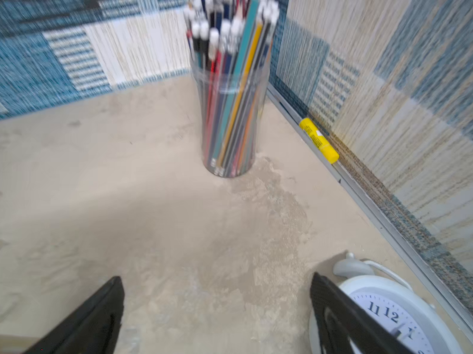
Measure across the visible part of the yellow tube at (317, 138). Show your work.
Actual size ≈ 10.0 cm
Edge pixels: (302, 119), (336, 161)
Size in pixels = sqrt((336 - 302)^2 + (161 - 119)^2) = 54 px
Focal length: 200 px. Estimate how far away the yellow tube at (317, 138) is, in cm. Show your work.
Distance from the camera = focal length * actual size / size in pixels = 200 * 10.0 / 54 = 37.0 cm
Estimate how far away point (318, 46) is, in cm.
33.6
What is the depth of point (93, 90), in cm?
45.2
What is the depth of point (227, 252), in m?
0.246
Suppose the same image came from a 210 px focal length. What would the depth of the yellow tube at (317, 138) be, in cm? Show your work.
Distance from the camera = focal length * actual size / size in pixels = 210 * 10.0 / 54 = 38.9 cm
